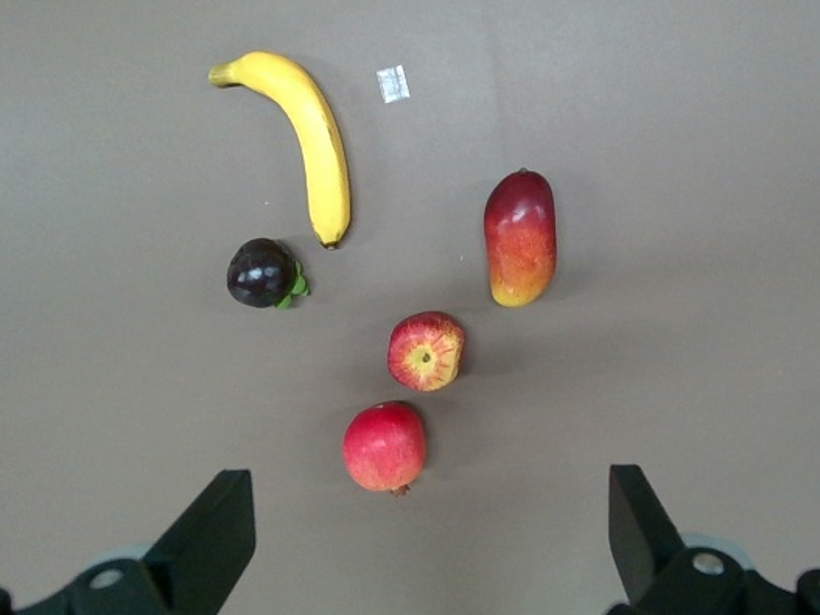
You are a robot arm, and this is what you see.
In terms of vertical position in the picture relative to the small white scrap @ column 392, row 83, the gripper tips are further down.
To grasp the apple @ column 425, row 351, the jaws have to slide left.
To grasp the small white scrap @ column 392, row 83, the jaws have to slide left.
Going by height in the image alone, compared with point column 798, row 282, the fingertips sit lower.
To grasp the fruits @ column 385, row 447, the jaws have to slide left.
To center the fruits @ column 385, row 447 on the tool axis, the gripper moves 7.0 centimetres left and 14.5 centimetres down.
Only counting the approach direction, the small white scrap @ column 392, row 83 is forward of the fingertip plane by 39.6 centimetres.
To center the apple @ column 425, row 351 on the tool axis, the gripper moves 3.2 centimetres left and 5.5 centimetres down.
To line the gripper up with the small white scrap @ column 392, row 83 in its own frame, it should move 6.3 centimetres left and 18.1 centimetres up.
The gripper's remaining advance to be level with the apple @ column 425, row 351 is 35.9 centimetres.
